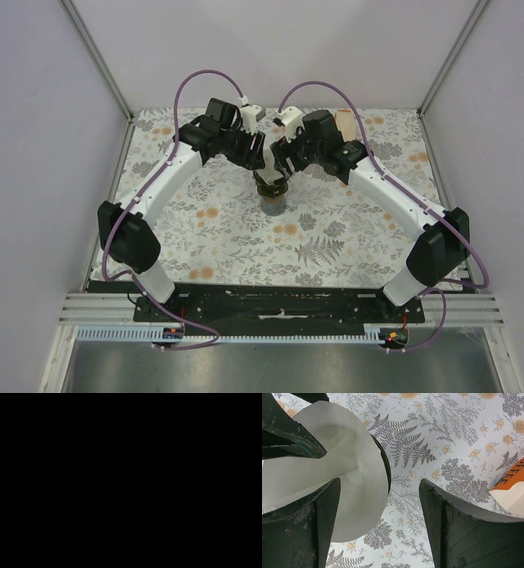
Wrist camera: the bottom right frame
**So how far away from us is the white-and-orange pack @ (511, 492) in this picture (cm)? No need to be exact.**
35 cm

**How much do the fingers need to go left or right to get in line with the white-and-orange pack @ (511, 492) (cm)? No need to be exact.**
right: 27 cm

